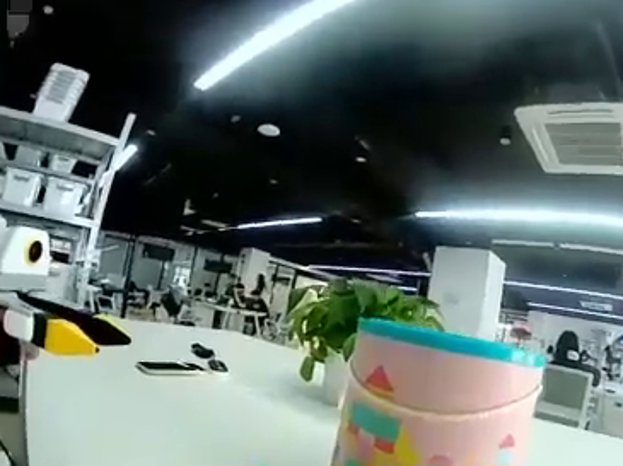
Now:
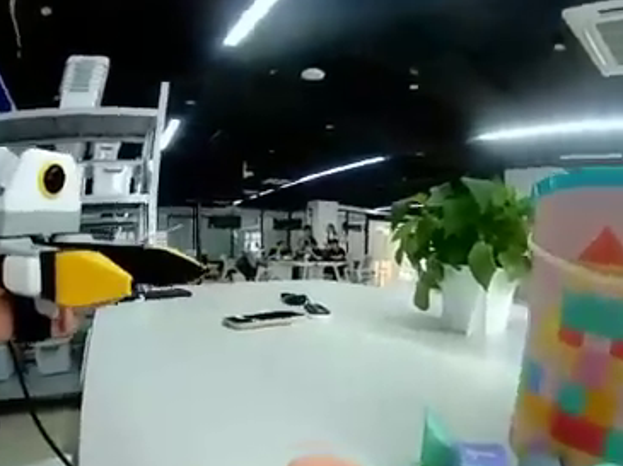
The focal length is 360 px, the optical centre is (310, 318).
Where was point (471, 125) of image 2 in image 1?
[410, 201]
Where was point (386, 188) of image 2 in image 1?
[319, 248]
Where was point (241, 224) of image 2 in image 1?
[174, 258]
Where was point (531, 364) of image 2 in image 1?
[337, 442]
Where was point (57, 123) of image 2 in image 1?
[26, 128]
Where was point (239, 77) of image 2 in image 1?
[200, 120]
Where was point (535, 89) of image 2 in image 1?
[476, 176]
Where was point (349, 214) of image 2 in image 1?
[279, 267]
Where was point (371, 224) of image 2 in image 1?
[298, 280]
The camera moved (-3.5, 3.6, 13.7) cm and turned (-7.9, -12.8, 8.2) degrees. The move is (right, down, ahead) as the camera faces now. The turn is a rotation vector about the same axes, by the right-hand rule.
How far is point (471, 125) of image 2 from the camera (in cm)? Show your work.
Same point in image 1: (410, 201)
Lens distortion: too large to triangulate
Estimated depth: about 350.4 cm
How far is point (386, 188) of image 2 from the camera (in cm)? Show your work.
Same point in image 1: (319, 248)
Lens distortion: too large to triangulate
Estimated depth: about 583.8 cm
